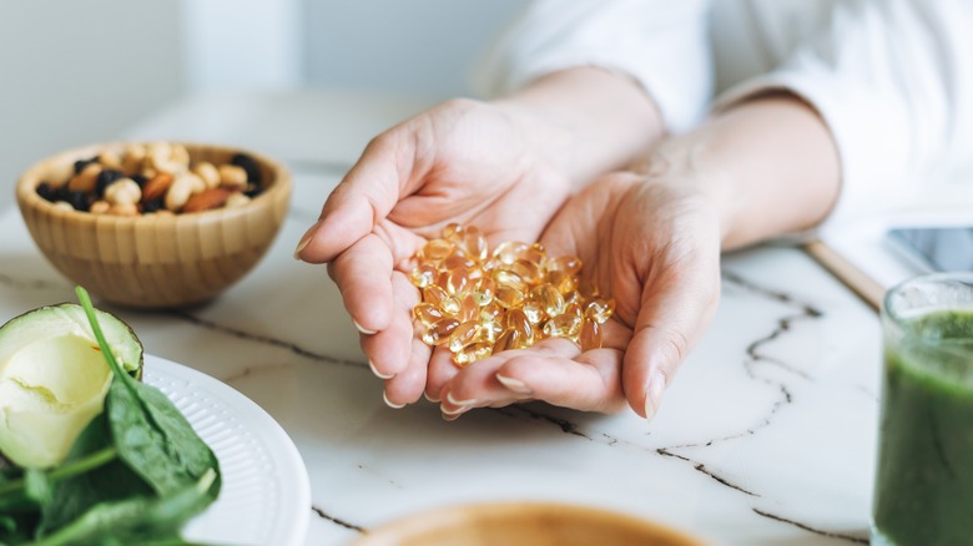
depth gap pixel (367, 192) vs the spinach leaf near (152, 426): 10.3 cm.
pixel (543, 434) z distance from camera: 65.2 cm.
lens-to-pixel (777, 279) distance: 81.3 cm.
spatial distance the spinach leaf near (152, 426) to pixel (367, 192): 15.4 cm.
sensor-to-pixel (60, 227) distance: 70.1 cm.
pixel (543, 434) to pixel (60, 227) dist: 23.6 cm.
